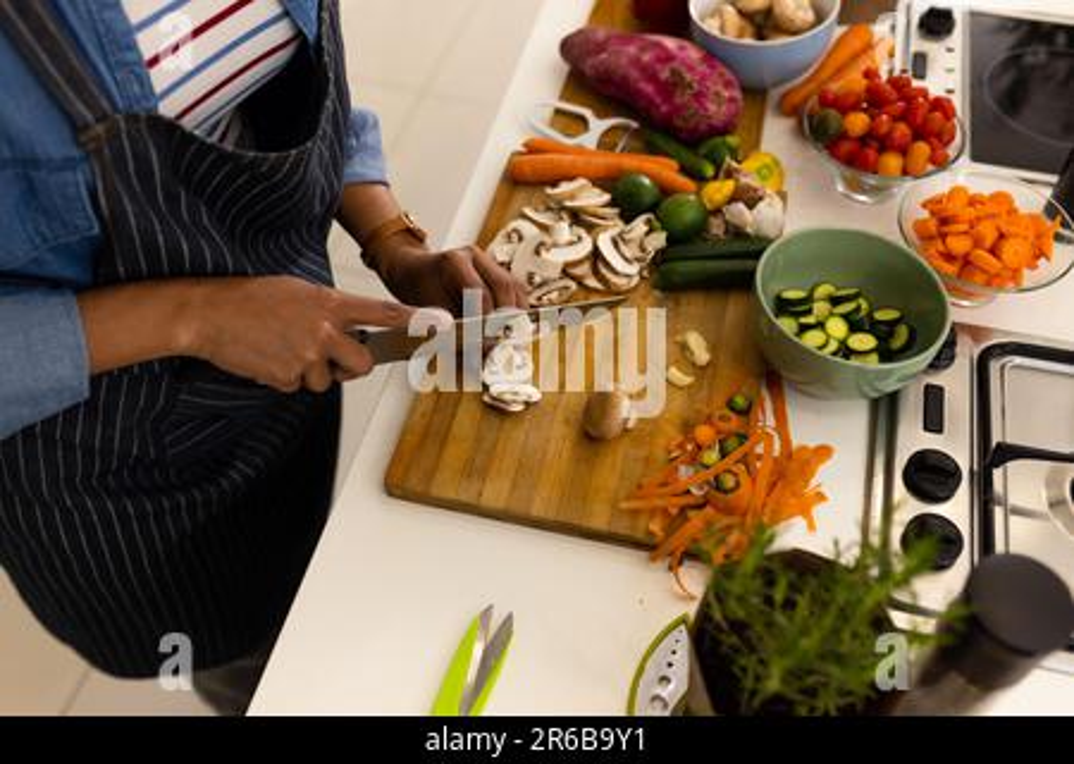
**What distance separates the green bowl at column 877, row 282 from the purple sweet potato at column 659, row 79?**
0.35 metres

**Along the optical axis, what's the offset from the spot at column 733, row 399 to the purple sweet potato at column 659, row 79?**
0.23 metres

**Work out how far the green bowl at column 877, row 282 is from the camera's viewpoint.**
1.42 metres

